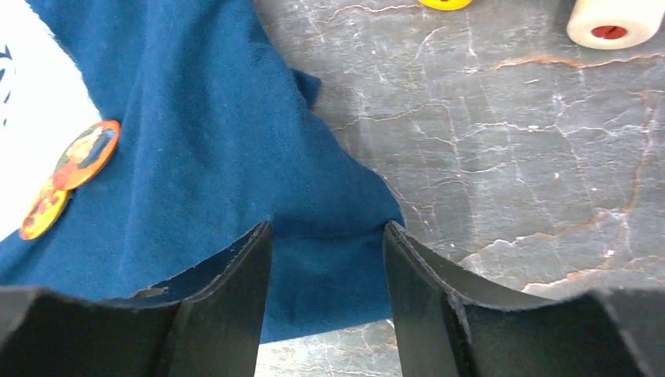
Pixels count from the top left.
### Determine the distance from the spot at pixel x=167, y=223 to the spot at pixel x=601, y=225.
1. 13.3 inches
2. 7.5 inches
2

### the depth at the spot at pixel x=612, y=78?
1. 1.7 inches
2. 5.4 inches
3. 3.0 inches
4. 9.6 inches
2

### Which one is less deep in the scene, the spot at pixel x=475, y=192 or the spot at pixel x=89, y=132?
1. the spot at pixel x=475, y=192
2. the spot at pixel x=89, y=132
1

